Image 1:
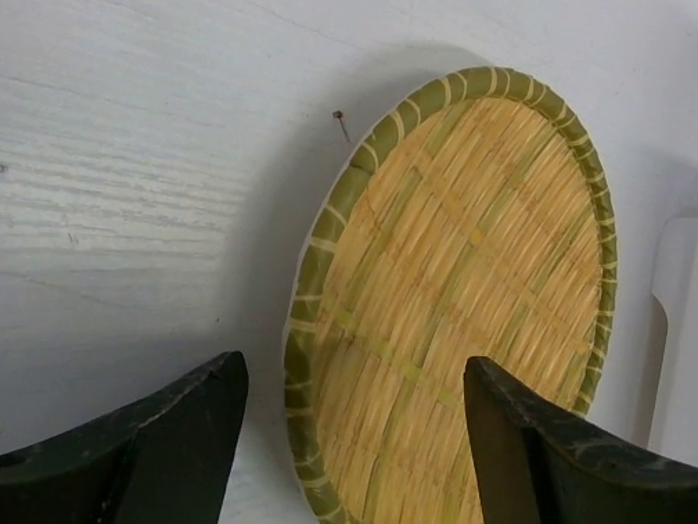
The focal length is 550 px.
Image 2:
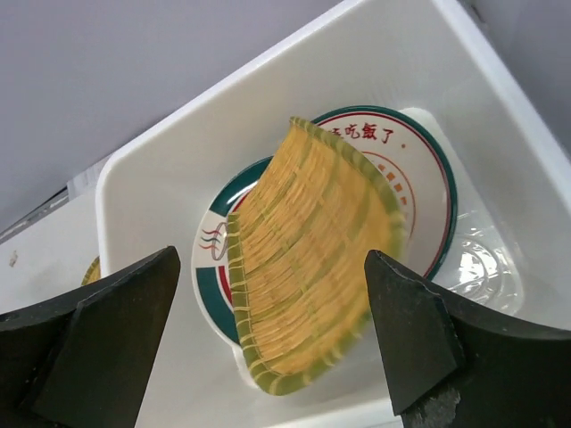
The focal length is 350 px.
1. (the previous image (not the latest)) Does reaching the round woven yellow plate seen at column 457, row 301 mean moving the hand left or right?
Easy: right.
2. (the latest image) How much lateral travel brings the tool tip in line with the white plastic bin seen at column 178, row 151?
10.3 cm to the left to line up with the white plastic bin seen at column 178, row 151.
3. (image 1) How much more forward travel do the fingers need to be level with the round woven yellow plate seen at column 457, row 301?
4.5 cm forward.
